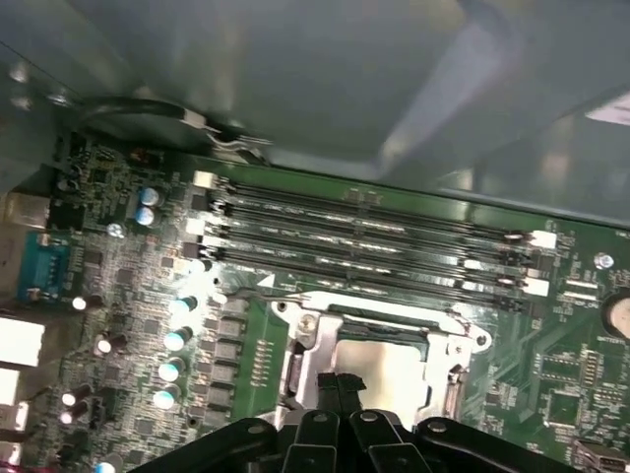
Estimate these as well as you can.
straight-line distance the surface at (200, 34) to the surface at (296, 400) (inches): 6
the surface at (200, 34) z-depth (inches): 3
the surface at (455, 274) depth from viewpoint (inches): 7
estimated 3D distance, the surface at (194, 230) to the surface at (333, 158) (inches): 3
Euclidean the surface at (131, 268)–the surface at (426, 164) (inches): 5
nearer of the surface at (333, 158) and the surface at (426, 164): surface at (426, 164)
